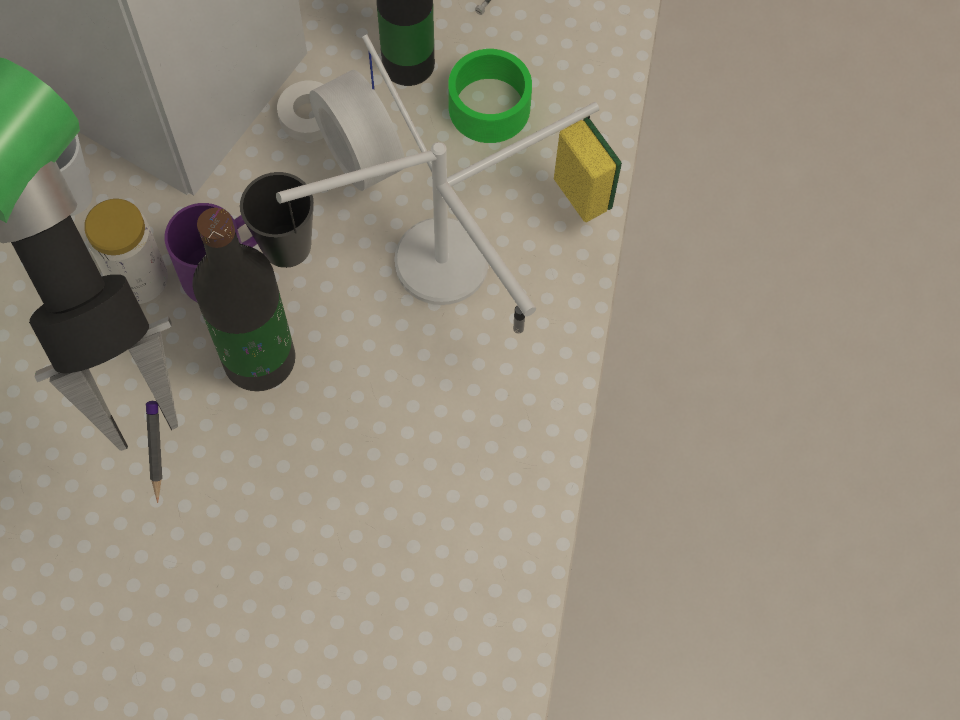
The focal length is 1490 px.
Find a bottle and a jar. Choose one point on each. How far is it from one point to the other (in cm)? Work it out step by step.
Bottle: at (242, 306), depth ≈ 135.6 cm
Jar: at (126, 247), depth ≈ 145.6 cm
Difference in the image plane ≈ 14.3 cm
Depth difference = 145.6 - 135.6 = 10.0 cm
Straight-line distance = √(difference in the image plane² + depth difference²) = √(14.3² + 10.0²) = 17.4 cm
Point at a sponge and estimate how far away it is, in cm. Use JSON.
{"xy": [586, 169], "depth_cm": 146.4}
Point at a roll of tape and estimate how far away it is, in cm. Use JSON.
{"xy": [355, 125], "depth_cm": 147.8}
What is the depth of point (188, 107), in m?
1.502
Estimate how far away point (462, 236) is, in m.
1.590
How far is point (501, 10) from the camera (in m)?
1.717
